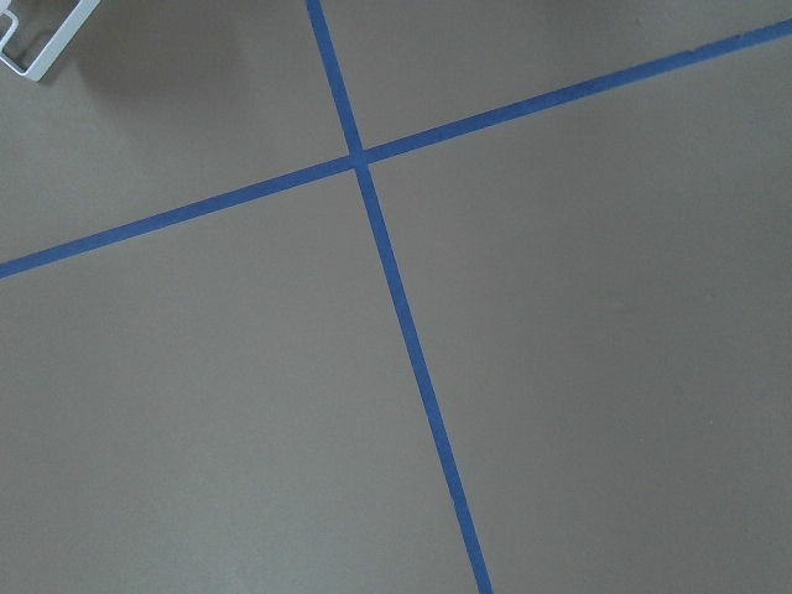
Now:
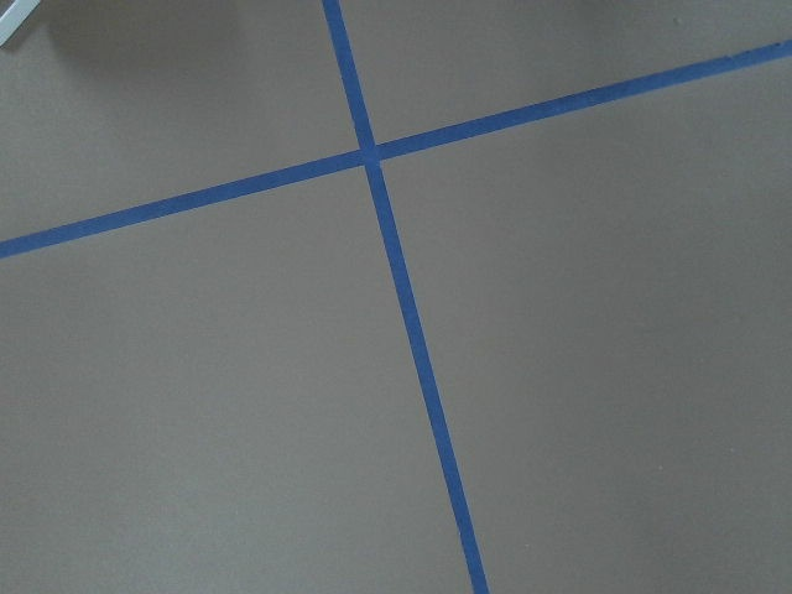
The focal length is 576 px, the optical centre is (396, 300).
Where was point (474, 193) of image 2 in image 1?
[455, 189]
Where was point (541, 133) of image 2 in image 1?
[515, 131]
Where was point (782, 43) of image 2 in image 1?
[743, 35]
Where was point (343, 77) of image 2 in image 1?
[332, 90]
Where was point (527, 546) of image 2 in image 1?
[519, 516]
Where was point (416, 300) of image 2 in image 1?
[406, 289]
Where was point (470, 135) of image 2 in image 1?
[449, 137]
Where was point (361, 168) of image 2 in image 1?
[352, 172]
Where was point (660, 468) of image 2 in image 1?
[642, 441]
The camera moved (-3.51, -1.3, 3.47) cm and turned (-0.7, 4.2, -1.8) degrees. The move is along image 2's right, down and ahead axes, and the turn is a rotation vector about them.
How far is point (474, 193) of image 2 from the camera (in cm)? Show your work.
Match in image 1: (455, 189)
Lens distortion: small
With the camera's turn undone = (455, 189) rotated by (0.7, -4.2, 1.8) degrees = (416, 184)
Disparity in x = 416 - 474 = -58 px
Pixels from centre = 416 - 396 = 20 px
Depth = (focal length × move right - pixels from centre × move ahead) / disparity = (576 × (-3.51) - 20 × 3.47) / (-58) = (-2021.76 - 69.4) / (-58) = -2091.16 / (-58) = 36.1 cm
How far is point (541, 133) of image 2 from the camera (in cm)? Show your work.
Match in image 1: (515, 131)
Lens distortion: small
With the camera's turn undone = (515, 131) rotated by (0.7, -4.2, 1.8) degrees = (477, 129)
Disparity in x = 477 - 541 = -64 px
Pixels from centre = 477 - 396 = 81 px
Depth = (focal length × move right - pixels from centre × move ahead) / disparity = (576 × (-3.51) - 81 × 3.47) / (-64) = (-2021.76 - 281.07) / (-64) = -2302.83 / (-64) = 36.0 cm
